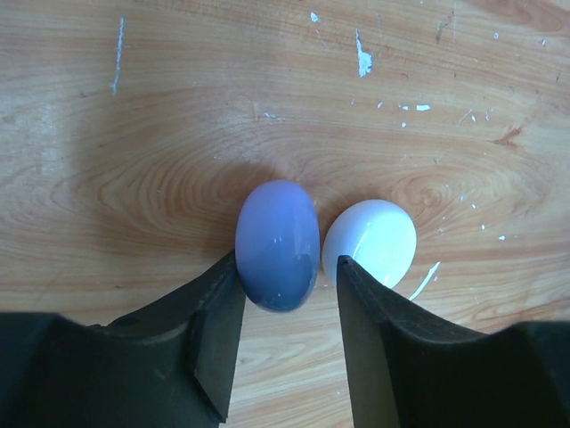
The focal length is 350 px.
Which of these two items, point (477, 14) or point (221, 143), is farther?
point (477, 14)

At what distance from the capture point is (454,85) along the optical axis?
172mm

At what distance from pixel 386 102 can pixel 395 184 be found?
0.04 meters

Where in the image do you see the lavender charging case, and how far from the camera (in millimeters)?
[276,245], 117 millimeters

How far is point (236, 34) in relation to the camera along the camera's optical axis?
0.396 feet

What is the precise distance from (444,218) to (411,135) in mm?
61

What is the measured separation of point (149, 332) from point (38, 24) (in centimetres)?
9.4

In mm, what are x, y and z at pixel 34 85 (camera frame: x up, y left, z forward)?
(39, 76, 102)

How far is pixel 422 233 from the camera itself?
19.9 centimetres

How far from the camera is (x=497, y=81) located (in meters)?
0.18

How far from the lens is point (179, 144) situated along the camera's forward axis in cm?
12.5

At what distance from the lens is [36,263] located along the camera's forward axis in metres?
0.12

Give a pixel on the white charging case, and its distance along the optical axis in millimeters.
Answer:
[370,242], 155 millimeters

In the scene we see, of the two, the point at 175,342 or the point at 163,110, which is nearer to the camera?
the point at 175,342

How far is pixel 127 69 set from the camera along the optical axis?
0.11 m

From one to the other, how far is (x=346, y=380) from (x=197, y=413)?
15.4 cm

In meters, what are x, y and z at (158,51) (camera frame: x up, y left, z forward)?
(0.054, 0.043, 0.112)

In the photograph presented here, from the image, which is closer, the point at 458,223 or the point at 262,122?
the point at 262,122

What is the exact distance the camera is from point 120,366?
49 millimetres
